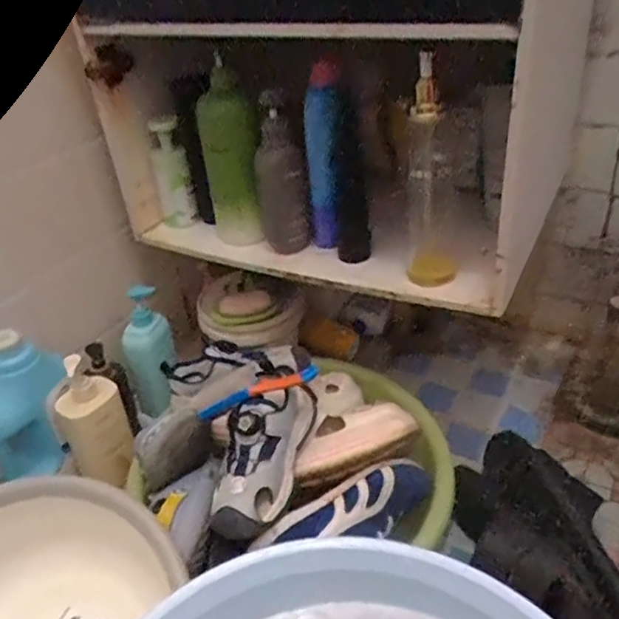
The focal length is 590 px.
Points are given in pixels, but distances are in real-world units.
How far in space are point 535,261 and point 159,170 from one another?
689 millimetres

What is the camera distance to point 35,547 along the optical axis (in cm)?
72.6

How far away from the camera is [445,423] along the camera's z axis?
1.014 m

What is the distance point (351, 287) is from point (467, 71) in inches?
11.33

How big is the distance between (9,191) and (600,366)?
96.4 centimetres

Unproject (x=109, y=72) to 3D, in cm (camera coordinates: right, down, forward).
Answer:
(-27.5, -32.6, 81.1)

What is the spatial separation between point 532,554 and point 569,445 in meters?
0.245

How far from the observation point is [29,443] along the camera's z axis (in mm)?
862

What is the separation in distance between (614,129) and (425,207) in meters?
0.426

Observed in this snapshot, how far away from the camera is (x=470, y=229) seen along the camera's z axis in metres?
0.759

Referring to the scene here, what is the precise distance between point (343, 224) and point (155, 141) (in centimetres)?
31.5

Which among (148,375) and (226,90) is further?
(148,375)

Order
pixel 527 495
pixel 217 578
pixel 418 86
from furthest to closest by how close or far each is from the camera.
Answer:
pixel 527 495 → pixel 418 86 → pixel 217 578

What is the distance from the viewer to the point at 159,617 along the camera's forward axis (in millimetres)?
436

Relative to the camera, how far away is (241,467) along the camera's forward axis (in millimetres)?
637

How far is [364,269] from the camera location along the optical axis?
771 mm

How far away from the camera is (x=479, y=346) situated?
116.1cm

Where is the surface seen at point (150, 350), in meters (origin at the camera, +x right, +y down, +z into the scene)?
(-0.250, 0.064, 0.925)

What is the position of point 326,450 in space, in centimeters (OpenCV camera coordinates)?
(2.1, 16.9, 70.2)

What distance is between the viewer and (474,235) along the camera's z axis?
0.768 m

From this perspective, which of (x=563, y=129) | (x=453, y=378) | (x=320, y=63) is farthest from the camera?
(x=453, y=378)

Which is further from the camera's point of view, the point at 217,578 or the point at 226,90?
the point at 226,90
